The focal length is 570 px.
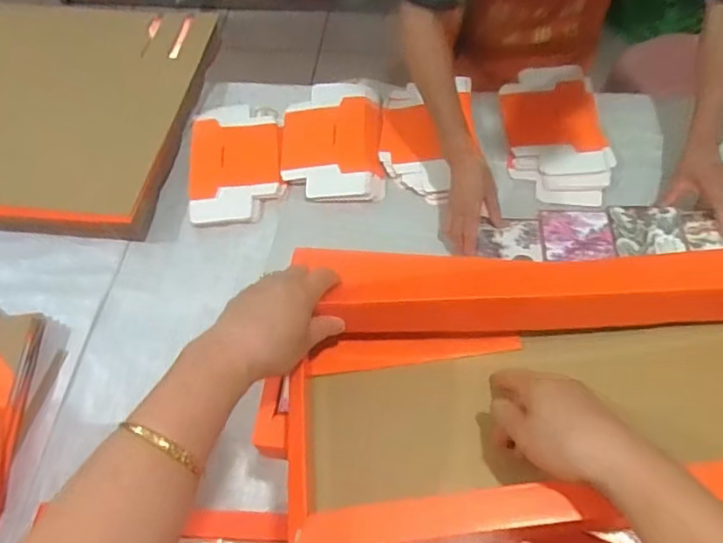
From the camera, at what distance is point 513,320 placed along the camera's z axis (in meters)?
0.54

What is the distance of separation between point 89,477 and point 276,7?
2.10 m

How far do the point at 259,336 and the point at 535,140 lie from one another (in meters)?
0.68

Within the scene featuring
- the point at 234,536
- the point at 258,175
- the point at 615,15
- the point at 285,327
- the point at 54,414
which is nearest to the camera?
the point at 285,327

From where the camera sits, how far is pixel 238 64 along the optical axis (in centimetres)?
203.7

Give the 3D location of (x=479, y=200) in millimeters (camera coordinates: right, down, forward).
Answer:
(159, -96, 772)

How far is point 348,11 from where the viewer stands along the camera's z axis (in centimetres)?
214.5

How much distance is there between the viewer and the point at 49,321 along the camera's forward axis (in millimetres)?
809

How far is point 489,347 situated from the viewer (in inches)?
21.23

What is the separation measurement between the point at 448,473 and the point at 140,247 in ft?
2.04

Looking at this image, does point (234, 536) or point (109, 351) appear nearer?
point (234, 536)

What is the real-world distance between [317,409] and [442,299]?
15.7cm

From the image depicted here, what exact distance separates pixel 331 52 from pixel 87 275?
1577 mm

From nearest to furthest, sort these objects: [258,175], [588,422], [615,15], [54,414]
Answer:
[588,422]
[54,414]
[258,175]
[615,15]

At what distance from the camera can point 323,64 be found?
215.3 cm

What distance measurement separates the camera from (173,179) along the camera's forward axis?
3.063 ft

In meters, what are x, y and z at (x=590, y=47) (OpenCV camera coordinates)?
(0.424, -0.413, 1.055)

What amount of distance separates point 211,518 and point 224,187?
1.628ft

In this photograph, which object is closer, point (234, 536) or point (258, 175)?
point (234, 536)

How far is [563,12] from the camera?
3.265 feet

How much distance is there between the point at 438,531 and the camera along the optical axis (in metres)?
0.41

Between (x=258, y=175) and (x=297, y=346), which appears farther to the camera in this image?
(x=258, y=175)

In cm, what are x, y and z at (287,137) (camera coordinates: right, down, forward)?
(-12.2, -22.0, 93.7)
